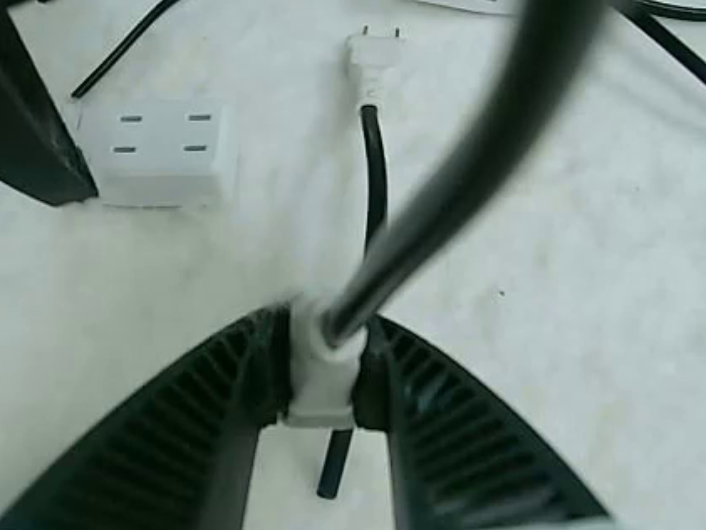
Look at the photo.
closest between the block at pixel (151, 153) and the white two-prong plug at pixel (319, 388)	the white two-prong plug
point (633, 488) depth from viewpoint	20.2 centimetres
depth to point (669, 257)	23.0 centimetres
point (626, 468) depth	20.4 centimetres
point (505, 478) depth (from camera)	9.1 centimetres
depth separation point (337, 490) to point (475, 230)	3.2 centimetres
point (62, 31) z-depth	26.5 centimetres
